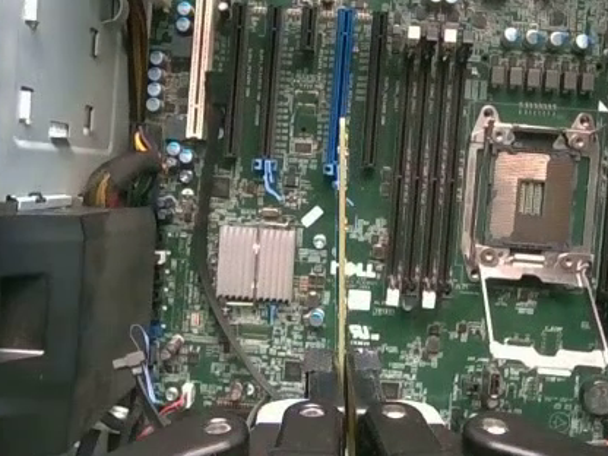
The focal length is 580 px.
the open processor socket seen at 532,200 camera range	33.7 cm
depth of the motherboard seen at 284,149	34.3 cm
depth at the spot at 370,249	34.6 cm
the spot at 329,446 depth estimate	9.7 cm
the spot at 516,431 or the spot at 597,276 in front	The spot at 516,431
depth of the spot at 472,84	33.4 cm
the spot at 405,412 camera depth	11.4 cm
